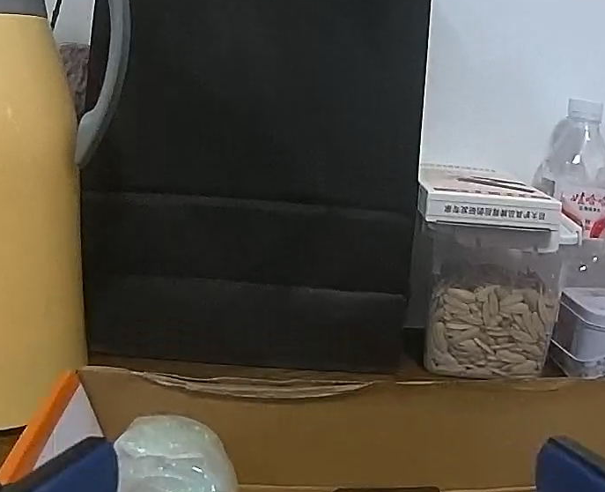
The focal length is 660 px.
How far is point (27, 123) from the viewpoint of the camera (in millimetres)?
350

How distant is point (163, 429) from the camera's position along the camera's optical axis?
0.927 feet

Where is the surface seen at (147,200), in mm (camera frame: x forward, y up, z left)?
(483, 34, 116)

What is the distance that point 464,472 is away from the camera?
0.330 meters

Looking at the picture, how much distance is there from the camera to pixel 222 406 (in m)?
0.314

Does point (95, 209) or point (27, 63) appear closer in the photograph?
point (27, 63)

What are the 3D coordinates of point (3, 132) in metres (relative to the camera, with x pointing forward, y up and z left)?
(0.340, 0.065, 0.168)

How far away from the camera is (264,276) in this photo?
1.601 ft

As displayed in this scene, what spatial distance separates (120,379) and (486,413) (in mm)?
185

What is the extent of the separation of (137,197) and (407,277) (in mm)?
209

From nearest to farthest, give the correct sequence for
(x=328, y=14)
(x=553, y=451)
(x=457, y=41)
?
(x=553, y=451) → (x=328, y=14) → (x=457, y=41)

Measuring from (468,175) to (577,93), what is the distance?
0.161 meters

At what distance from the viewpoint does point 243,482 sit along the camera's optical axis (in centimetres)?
32.5

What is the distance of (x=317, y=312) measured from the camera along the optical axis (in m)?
0.488

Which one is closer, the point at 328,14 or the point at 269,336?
the point at 328,14

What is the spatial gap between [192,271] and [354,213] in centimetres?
12.8

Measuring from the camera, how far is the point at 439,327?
1.598ft

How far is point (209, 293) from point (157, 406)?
185 mm

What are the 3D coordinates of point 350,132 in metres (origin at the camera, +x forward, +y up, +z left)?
(0.466, 0.081, -0.034)

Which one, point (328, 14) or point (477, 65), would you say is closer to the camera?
point (328, 14)

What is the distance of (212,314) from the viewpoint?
49.3cm

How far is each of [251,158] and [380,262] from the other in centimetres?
12.1

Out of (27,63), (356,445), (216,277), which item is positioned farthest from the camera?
(216,277)
